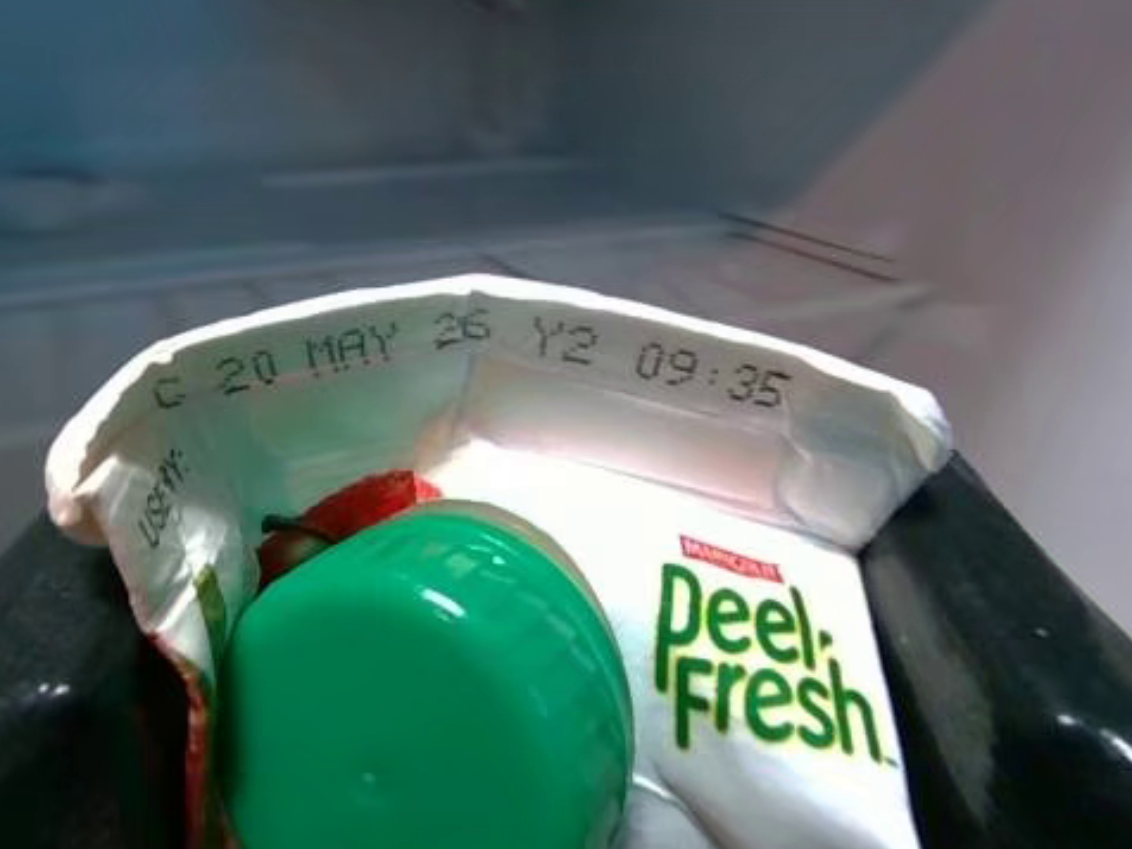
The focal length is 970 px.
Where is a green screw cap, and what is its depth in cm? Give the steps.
Pixel: (486, 624)
Edge pixels: (224, 697), (629, 697)
Apparent span = 629 - 224 = 405 px
Actual span ≈ 2.8 cm
Distance from the camera = focal length * actual span / apparent span = 970 * 2.8 / 405 = 6.7 cm
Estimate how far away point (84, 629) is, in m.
0.06
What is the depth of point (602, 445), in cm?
8.3
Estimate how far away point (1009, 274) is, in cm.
31.5
